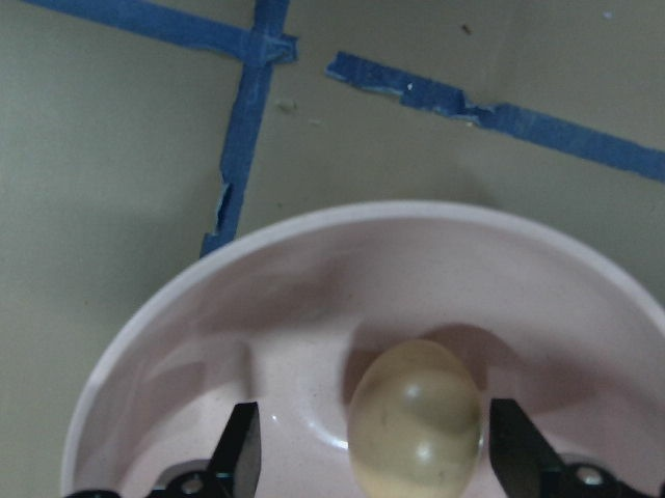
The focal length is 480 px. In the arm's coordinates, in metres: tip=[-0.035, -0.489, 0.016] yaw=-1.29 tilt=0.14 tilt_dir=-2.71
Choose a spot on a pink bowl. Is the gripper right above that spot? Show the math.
Pink bowl: at (209, 312)
Going straight down, the gripper lands at: (372, 422)
Offset right in the picture ≈ -0.052 m
Offset up in the picture ≈ 0.039 m
Picture right, in the arm's axes = (cos(yaw), sin(yaw)) = (cos(-1.29), sin(-1.29)) = (0.277, -0.961)
Picture up, in the arm's axes = (-sin(yaw), cos(yaw)) = (0.961, 0.277)
Move = offset right × picture right + offset up × picture up = -0.052 × (0.277, -0.961) + 0.039 × (0.961, 0.277) = (0.023, 0.061) m
Goal = tip + move = (-0.035, -0.489) + (0.023, 0.061) = (-0.012, -0.428) m
Length of the move = √(0.023² + 0.061²) = 0.065 m
Lined up (within 0.02 m)? 0.065 ≥ 0.02, so no
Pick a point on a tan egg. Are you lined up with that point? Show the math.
Tan egg: at (416, 416)
Going straight down, the gripper lands at: (372, 422)
Offset right in the picture ≈ 0.010 m
Offset up in the picture ≈ 0.015 m
Picture right, in the arm's axes = (cos(yaw), sin(yaw)) = (cos(-1.29), sin(-1.29)) = (0.277, -0.961)
Picture up, in the arm's axes = (-sin(yaw), cos(yaw)) = (0.961, 0.277)
Move = offset right × picture right + offset up × picture up = 0.010 × (0.277, -0.961) + 0.015 × (0.961, 0.277) = (0.017, -0.005) m
Goal = tip + move = (-0.035, -0.489) + (0.017, -0.005) = (-0.018, -0.494) m
Length of the move = √(0.017² + (-0.005)²) = 0.018 m
Lined up (within 0.02 m)? 0.018 < 0.02, so yes
